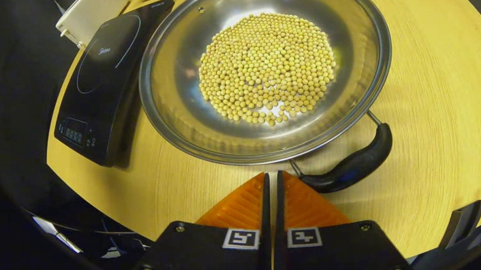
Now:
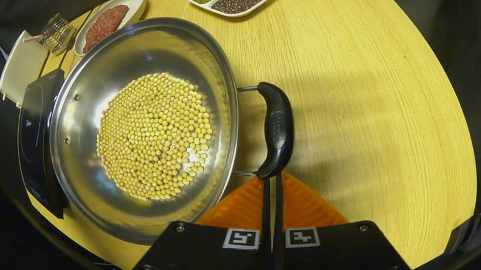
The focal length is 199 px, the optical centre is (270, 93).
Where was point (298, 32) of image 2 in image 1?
[407, 0]
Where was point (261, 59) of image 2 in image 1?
[388, 10]
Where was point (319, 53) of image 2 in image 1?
[424, 14]
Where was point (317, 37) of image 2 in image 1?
[420, 5]
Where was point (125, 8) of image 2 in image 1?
out of view
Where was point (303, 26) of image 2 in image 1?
out of view
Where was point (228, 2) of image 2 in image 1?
out of view
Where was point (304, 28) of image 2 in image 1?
out of view
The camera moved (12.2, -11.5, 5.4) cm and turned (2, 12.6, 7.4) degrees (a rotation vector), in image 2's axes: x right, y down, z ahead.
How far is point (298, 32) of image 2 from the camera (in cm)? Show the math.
In image 1: (407, 0)
Lens distortion: too large to triangulate
Depth by eye ≈ 25.7 cm
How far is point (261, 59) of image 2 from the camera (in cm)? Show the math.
In image 1: (388, 10)
Lens distortion: too large to triangulate
Depth by eye ≈ 24.0 cm
